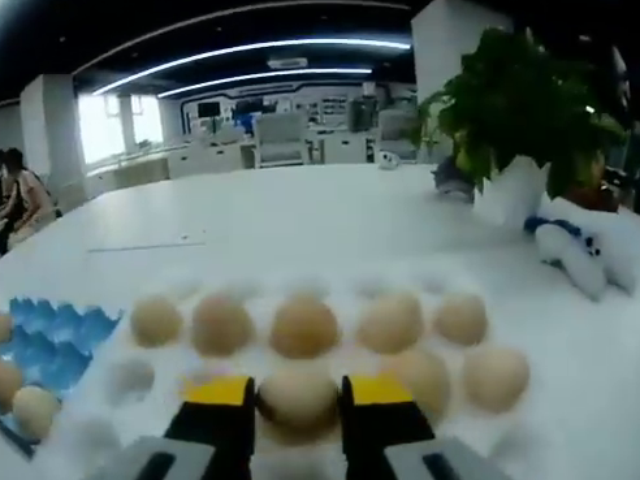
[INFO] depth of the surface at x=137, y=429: 9 centimetres
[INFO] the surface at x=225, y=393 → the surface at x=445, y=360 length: 12 centimetres
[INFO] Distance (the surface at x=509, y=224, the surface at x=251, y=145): 245 centimetres
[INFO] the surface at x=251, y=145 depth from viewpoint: 245 centimetres
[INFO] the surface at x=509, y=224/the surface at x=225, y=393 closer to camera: the surface at x=225, y=393
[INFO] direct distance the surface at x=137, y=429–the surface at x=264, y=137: 248 centimetres
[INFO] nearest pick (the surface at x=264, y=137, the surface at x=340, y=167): the surface at x=340, y=167
